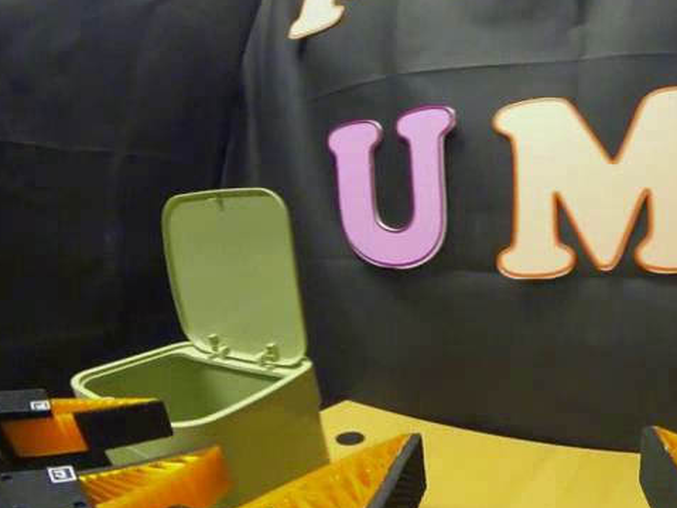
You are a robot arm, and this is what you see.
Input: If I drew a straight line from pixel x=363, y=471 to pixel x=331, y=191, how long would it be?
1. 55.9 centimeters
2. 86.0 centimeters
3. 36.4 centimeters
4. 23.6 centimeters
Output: 2. 86.0 centimeters
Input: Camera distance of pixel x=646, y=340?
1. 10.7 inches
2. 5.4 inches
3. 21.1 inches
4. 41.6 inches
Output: 3. 21.1 inches
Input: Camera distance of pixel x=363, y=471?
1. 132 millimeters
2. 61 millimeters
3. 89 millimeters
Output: 1. 132 millimeters
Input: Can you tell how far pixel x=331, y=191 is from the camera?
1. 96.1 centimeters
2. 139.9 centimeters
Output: 1. 96.1 centimeters
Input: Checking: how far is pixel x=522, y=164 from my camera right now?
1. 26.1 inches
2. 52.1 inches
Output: 1. 26.1 inches
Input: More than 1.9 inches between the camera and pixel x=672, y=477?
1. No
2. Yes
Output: 2. Yes
